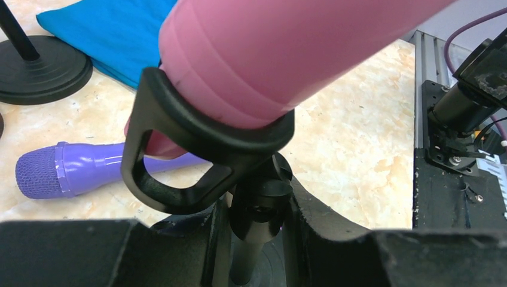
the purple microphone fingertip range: 16.4 cm
